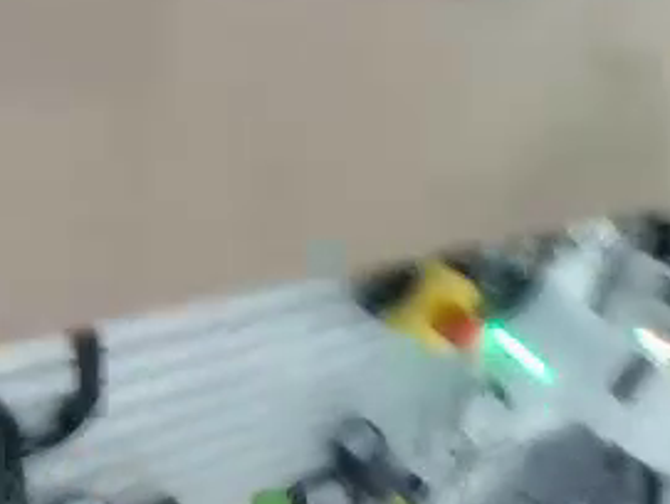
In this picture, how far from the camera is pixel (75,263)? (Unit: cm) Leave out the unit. 45.8
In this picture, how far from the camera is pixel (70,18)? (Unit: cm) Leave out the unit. 39.1
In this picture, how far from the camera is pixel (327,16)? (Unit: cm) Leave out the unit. 48.5
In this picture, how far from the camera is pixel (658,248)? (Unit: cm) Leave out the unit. 288.5
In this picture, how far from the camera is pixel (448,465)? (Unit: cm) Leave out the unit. 108.2
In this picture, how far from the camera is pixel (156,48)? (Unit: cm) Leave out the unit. 42.8
